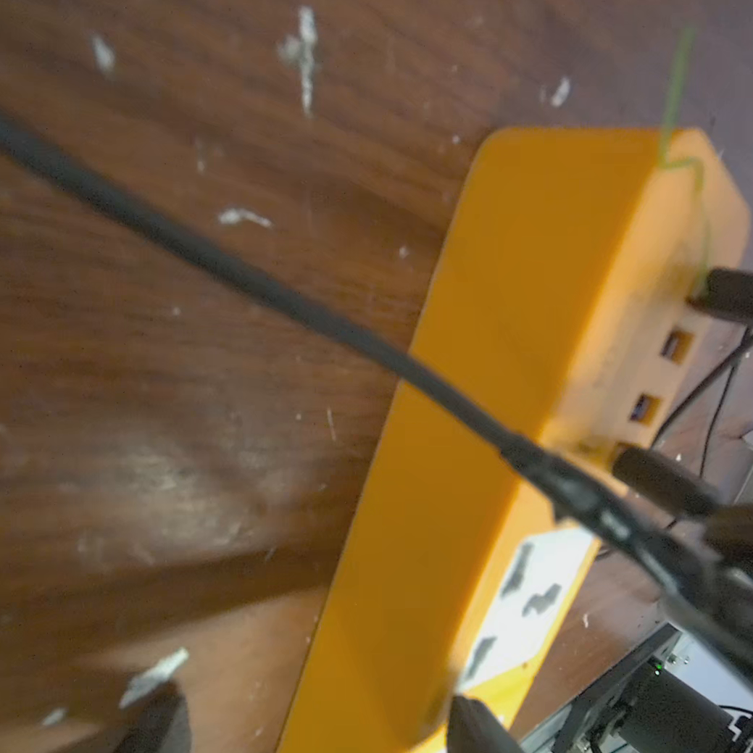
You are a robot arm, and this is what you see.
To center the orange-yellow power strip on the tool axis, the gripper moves 42 mm to the right and 80 mm up.
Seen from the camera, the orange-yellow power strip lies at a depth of 72 mm.
